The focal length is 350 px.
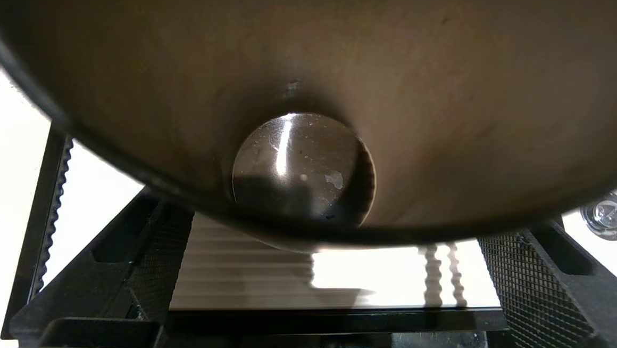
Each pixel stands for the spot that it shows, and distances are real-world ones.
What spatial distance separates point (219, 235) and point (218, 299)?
0.077 feet

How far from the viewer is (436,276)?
13.3 cm

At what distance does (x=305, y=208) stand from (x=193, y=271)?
49mm

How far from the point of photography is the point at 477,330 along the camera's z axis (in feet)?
0.423

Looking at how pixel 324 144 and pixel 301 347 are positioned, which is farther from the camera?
pixel 324 144

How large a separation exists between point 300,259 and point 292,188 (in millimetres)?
28

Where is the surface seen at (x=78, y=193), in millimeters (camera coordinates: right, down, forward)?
(-92, 8, 136)

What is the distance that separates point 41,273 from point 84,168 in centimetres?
4.2

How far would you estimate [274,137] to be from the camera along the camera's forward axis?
14.7cm

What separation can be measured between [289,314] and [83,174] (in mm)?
100

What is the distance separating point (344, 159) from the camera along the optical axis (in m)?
0.145

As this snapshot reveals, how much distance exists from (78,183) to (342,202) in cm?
10.7

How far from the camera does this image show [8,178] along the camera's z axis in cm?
20.0

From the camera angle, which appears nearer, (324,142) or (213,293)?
(213,293)

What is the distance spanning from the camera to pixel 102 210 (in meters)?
0.134

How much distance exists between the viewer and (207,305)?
124 millimetres

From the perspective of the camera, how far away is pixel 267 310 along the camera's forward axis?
0.409 feet

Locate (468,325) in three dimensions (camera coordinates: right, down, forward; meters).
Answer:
(0.060, 0.057, 0.128)

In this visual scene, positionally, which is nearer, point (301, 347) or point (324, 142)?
point (301, 347)

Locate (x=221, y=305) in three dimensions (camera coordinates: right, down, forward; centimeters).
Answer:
(-3.2, 4.8, 12.4)

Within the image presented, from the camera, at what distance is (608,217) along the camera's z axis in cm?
37.2
